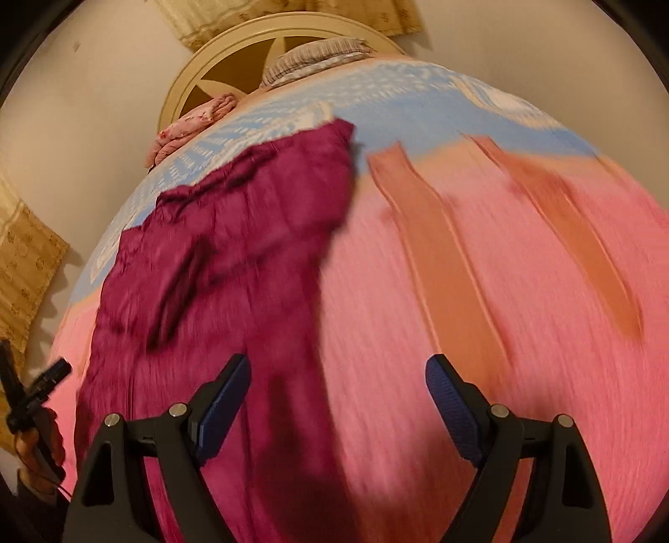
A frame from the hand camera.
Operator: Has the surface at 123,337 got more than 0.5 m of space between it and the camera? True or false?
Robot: False
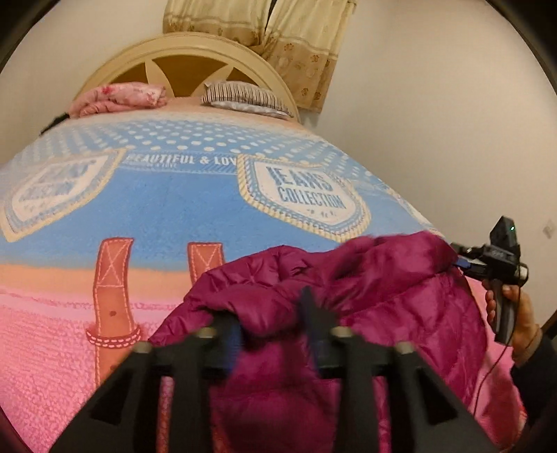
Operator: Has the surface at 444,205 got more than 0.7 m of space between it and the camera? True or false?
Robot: True
